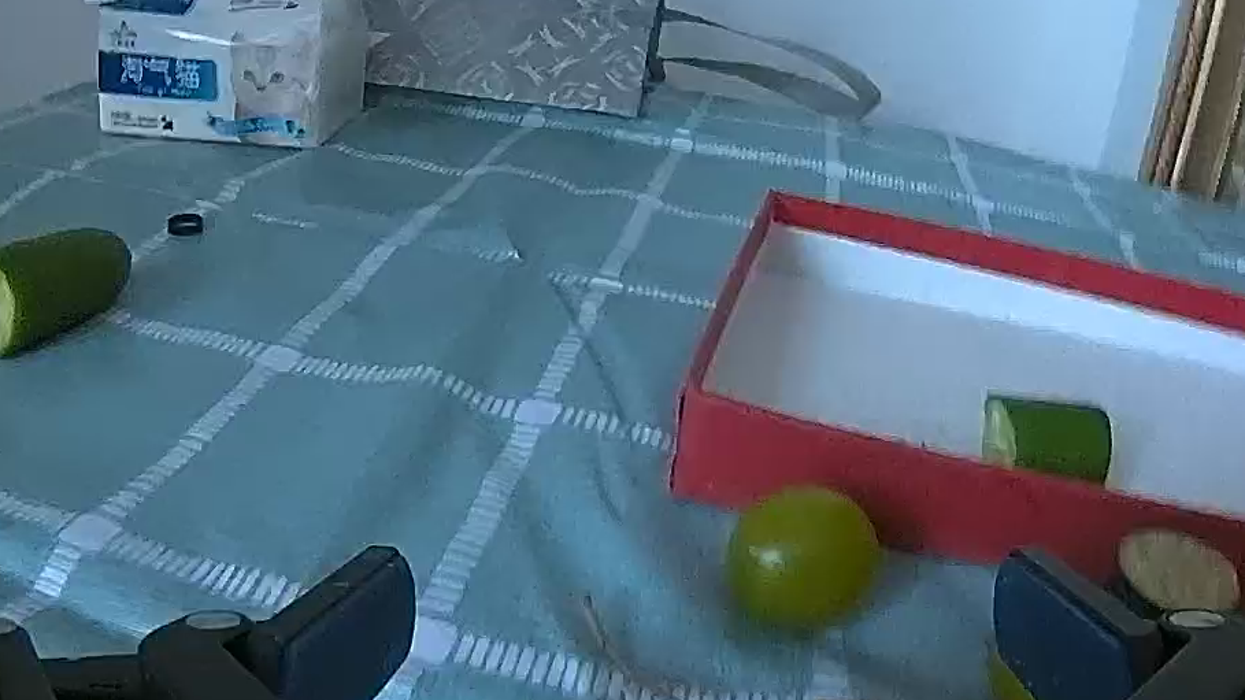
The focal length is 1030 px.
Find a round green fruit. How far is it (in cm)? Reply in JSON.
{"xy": [801, 558], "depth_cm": 22.4}
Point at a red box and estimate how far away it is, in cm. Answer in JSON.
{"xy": [1127, 280], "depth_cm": 42.5}
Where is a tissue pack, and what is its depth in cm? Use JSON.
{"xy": [222, 76], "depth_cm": 47.1}
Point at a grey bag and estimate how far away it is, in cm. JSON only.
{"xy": [497, 6], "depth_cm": 59.2}
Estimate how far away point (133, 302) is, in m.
0.324
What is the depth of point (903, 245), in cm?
43.2
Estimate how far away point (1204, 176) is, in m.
0.809
